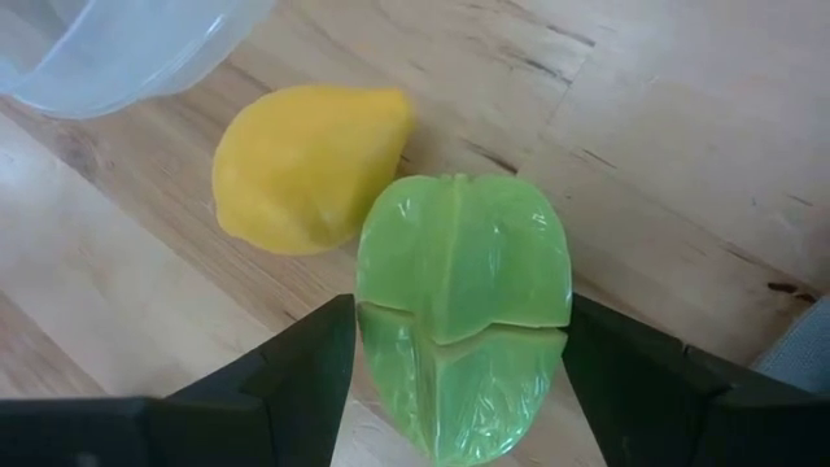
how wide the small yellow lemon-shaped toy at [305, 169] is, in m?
0.047 m
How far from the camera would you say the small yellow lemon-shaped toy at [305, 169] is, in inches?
3.9 in
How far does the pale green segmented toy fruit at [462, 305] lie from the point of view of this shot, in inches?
3.4 in
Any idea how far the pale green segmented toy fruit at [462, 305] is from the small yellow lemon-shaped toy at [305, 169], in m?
0.048 m
